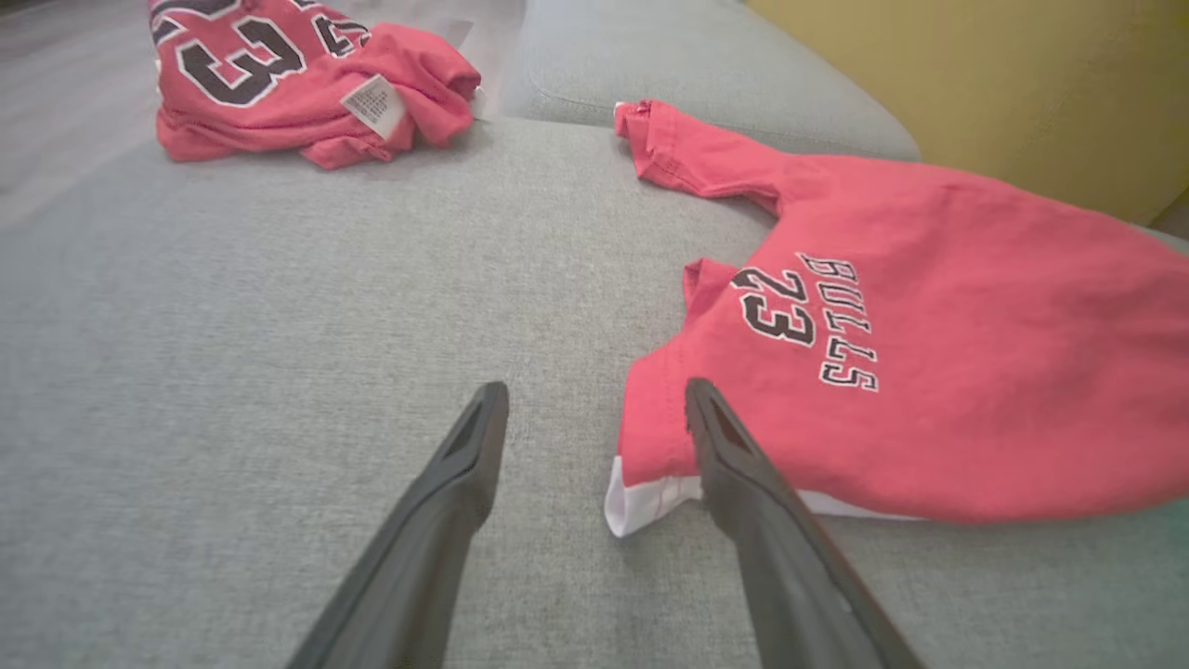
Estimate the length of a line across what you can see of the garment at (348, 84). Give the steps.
Real span: about 17.2 cm
Endpoints: (159, 84), (477, 84)
Span in pixels = 477 - 159 = 318 px
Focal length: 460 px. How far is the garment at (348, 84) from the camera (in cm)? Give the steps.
Depth = focal length * real span / span in pixels = 460 * 17.2 / 318 = 24.9 cm
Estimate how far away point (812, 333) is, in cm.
16.2
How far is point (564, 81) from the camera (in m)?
0.518
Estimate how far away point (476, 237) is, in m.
0.217
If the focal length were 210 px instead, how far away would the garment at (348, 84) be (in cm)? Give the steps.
Depth = focal length * real span / span in pixels = 210 * 17.2 / 318 = 11.4 cm
